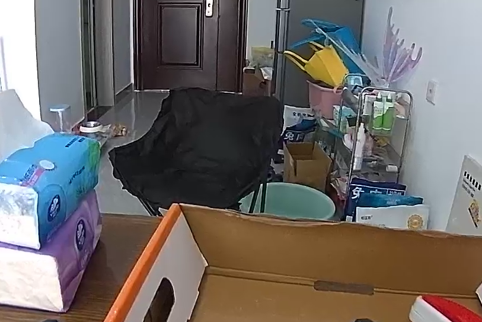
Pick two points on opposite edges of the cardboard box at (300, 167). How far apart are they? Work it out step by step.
Physical span ≈ 22.8 cm
Opposite edges: (284, 167), (331, 167)
Apparent span = 331 - 284 = 47 px
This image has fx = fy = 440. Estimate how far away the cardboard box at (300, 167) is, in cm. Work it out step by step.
Distance from the camera = focal length · physical span / apparent span = 440 · 22.8 / 47 = 213.4 cm
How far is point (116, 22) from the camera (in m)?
3.717
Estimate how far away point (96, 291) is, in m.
0.390
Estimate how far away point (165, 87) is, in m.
4.525
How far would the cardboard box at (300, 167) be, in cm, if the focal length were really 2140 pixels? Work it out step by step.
Distance from the camera = focal length · physical span / apparent span = 2140 · 22.8 / 47 = 1038.1 cm
